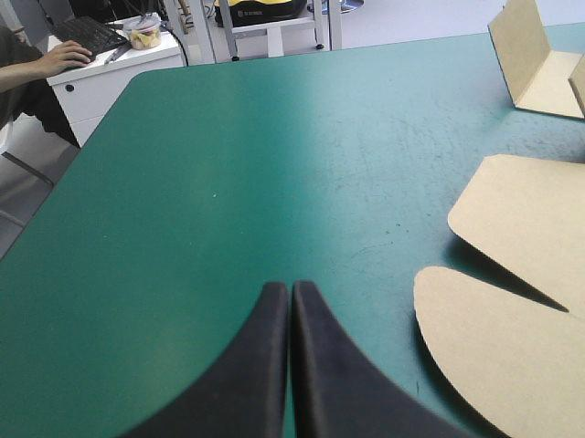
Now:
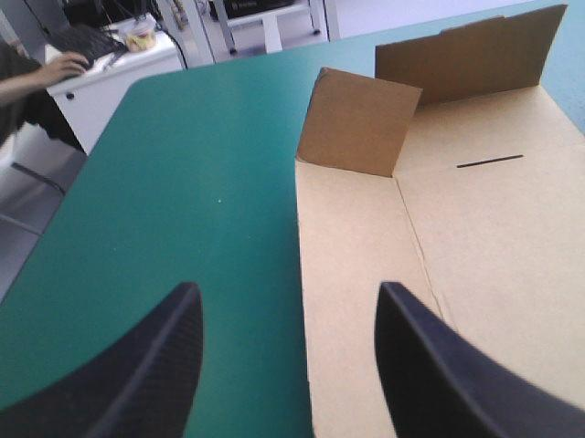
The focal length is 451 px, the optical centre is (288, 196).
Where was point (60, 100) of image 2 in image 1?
[59, 92]
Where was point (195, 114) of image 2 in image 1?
[195, 110]
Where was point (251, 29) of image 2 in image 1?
[255, 39]
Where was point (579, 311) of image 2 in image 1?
[567, 326]
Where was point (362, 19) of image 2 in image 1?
[365, 36]
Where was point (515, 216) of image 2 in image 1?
[508, 230]
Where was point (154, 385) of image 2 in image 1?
on the gripper
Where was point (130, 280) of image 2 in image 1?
[117, 268]
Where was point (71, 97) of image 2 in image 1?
[71, 89]
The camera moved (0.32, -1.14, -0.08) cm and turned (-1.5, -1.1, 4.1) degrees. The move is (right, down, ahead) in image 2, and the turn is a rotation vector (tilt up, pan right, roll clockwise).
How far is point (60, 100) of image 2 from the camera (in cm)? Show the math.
Same point in image 1: (59, 92)
Lens distortion: small
With the camera's turn undone = (59, 92) rotated by (1.5, 1.1, -4.1) degrees = (61, 97)
Parallax in y = 97 - 100 = -3 px, too small to triangulate
Estimated depth ≈ 131.7 cm
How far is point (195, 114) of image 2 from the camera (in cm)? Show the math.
Same point in image 1: (195, 110)
Lens distortion: small
With the camera's turn undone = (195, 110) rotated by (1.5, 1.1, -4.1) degrees = (197, 105)
Parallax in y = 105 - 114 = -9 px, too small to triangulate
Estimated depth ≈ 61.4 cm
